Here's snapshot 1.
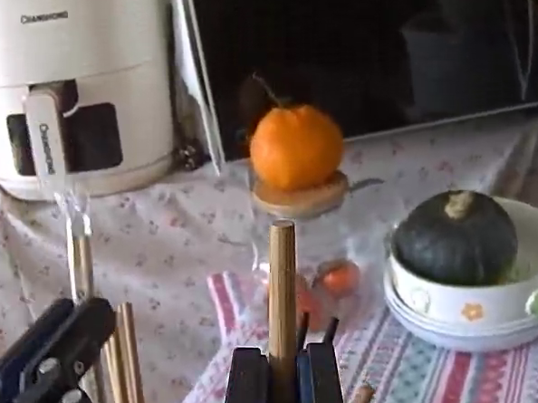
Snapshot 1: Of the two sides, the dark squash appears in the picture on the right.
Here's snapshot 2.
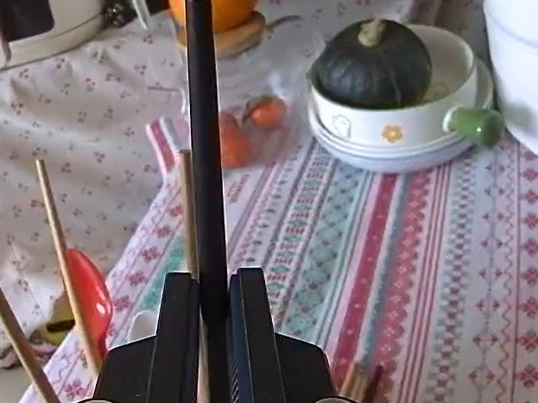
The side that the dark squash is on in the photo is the right.
